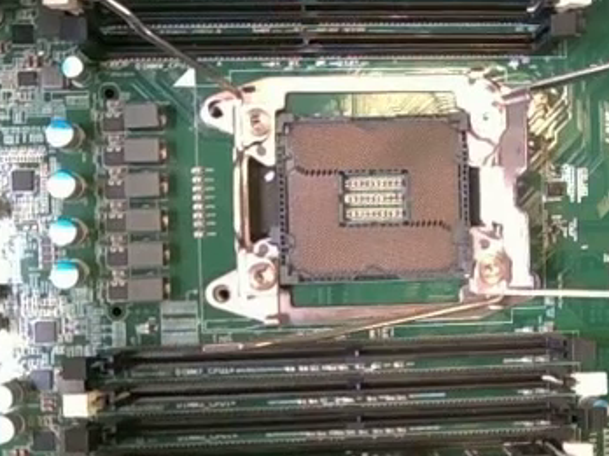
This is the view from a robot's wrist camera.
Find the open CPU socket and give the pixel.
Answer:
x=373, y=198
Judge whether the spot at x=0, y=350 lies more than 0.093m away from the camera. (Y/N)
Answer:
Y
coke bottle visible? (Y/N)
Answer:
N
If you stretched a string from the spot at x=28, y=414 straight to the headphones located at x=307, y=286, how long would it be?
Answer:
Not in this picture
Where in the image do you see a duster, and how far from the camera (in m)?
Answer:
Duster not found
